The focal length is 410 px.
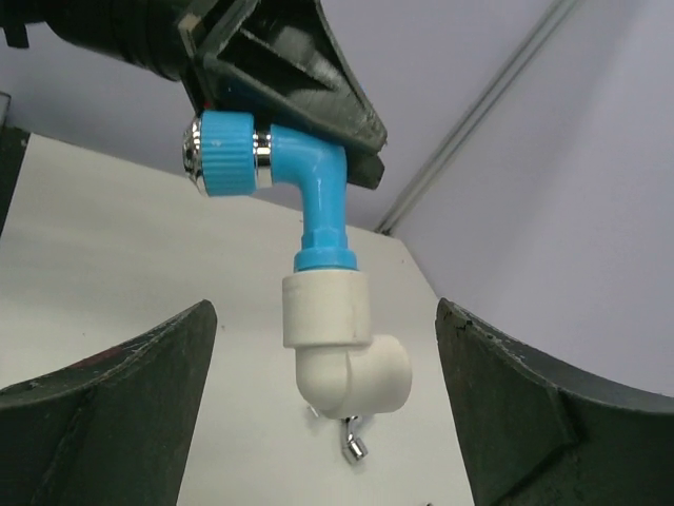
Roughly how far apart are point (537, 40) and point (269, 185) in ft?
2.60

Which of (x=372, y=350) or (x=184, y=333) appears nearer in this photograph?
(x=184, y=333)

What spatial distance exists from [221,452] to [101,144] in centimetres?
52.0

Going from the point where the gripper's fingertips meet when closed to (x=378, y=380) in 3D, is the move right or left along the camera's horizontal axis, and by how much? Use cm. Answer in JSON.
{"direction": "right", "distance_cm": 2.0}

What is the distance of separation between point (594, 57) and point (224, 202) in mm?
657

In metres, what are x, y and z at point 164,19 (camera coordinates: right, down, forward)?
(-0.086, -0.118, 0.203)

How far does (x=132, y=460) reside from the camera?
88 millimetres

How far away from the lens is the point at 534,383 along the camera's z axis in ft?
0.26

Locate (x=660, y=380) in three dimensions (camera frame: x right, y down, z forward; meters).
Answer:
(0.431, 0.164, 0.543)

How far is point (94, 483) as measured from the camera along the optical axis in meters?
0.07

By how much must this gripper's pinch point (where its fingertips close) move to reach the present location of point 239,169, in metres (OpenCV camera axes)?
(-0.038, -0.057, 0.026)

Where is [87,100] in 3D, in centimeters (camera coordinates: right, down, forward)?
(-36.3, -22.7, 59.6)

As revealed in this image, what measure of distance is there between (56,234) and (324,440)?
1.194ft

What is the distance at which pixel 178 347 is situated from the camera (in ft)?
0.38

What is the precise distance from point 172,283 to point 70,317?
0.386ft

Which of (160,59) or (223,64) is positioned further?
(160,59)

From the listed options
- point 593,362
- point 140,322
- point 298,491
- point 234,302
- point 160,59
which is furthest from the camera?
point 593,362

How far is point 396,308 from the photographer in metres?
0.72

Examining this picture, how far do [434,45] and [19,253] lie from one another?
688 mm

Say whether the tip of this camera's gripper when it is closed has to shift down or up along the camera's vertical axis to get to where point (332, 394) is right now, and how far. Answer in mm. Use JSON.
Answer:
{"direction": "down", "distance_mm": 31}

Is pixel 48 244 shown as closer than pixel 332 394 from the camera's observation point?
No

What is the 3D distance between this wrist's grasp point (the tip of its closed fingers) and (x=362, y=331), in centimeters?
2.0

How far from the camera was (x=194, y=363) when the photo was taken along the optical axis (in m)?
0.13

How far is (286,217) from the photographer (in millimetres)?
739

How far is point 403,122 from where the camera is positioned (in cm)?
81.7

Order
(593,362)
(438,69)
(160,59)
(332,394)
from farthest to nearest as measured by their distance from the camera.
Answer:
(438,69), (593,362), (160,59), (332,394)

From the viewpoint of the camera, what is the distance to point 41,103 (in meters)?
0.58
